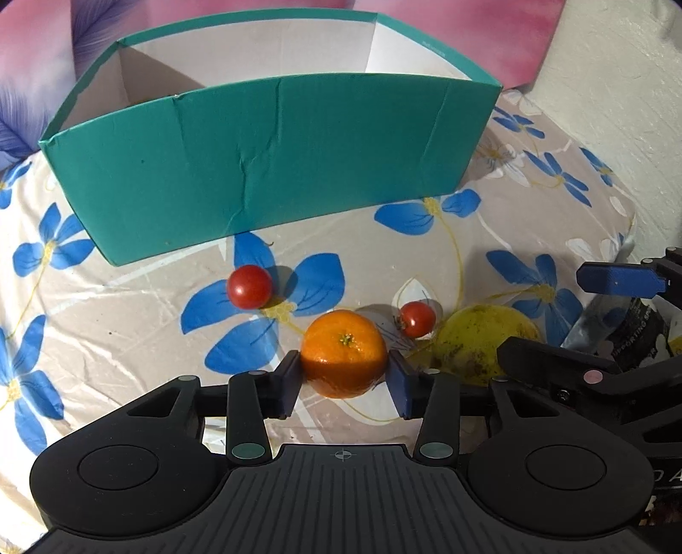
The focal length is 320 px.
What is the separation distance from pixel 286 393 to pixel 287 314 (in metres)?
0.079

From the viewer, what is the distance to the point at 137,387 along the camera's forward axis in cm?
14.4

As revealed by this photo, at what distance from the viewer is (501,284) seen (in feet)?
0.705

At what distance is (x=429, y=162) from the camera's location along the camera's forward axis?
0.702ft

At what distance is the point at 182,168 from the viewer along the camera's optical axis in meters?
0.143

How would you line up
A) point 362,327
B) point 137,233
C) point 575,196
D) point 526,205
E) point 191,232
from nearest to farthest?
1. point 362,327
2. point 137,233
3. point 191,232
4. point 526,205
5. point 575,196

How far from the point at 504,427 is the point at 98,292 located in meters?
0.228

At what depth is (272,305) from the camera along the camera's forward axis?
0.183 metres

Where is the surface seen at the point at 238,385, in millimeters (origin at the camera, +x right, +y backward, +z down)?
(-32, -92, 32)

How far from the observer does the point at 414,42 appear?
0.784 feet

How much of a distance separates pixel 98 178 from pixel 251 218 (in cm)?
10.2

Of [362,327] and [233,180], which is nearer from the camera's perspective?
[362,327]

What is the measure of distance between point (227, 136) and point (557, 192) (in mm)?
351

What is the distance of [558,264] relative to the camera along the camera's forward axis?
9.34 inches

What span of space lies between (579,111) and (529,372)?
552 millimetres

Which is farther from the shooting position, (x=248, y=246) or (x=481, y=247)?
(x=481, y=247)

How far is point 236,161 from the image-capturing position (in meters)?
0.154

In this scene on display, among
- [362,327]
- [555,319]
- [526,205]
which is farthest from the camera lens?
[526,205]

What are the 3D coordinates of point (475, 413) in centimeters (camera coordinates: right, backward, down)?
(4.2, -8.8, 4.1)

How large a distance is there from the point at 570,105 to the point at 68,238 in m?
0.714

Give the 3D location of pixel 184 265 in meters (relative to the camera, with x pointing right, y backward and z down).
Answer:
(-0.101, -0.188, -0.010)

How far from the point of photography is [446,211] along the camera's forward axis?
24.6 cm

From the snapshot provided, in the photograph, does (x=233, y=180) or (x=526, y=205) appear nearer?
(x=233, y=180)
